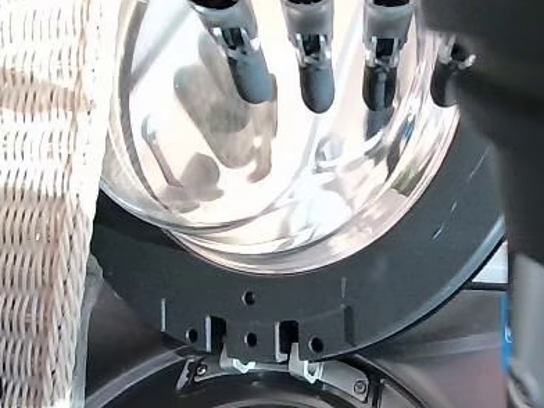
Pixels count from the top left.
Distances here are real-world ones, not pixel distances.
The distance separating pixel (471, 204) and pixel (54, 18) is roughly 29.3 centimeters.
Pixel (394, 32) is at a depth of 15.4 centimeters.
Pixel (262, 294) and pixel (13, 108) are 21.3 centimeters apart.
